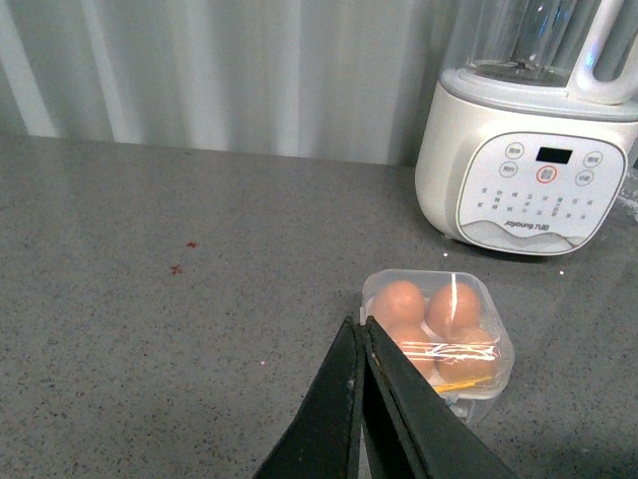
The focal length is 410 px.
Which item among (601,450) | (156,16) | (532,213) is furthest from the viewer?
(156,16)

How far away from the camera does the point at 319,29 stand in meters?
0.591

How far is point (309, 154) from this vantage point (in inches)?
27.06

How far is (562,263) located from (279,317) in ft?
1.118

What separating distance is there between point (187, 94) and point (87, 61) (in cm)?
16.0

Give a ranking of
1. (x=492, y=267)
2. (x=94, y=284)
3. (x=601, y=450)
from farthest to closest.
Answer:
(x=492, y=267)
(x=94, y=284)
(x=601, y=450)

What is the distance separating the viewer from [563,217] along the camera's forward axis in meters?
0.413

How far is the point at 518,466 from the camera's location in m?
0.259

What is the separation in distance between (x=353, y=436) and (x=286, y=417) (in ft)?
0.770

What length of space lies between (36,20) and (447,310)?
71.5cm

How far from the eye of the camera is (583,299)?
415mm

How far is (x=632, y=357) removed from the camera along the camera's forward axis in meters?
0.347

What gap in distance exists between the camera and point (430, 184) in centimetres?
46.4

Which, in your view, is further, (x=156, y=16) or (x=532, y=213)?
(x=156, y=16)

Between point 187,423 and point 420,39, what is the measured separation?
0.571 meters

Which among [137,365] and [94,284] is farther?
[94,284]

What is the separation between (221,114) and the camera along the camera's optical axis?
66.2 centimetres

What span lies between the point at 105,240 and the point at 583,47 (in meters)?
0.539

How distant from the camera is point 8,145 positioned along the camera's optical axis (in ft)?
2.255

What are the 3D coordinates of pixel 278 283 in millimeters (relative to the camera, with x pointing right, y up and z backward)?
(-40, -44, -403)

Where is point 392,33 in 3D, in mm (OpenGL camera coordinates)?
(105, 296, -586)

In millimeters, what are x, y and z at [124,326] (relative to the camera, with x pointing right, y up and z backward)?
(-165, -74, -340)

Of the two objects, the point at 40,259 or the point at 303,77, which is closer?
the point at 40,259
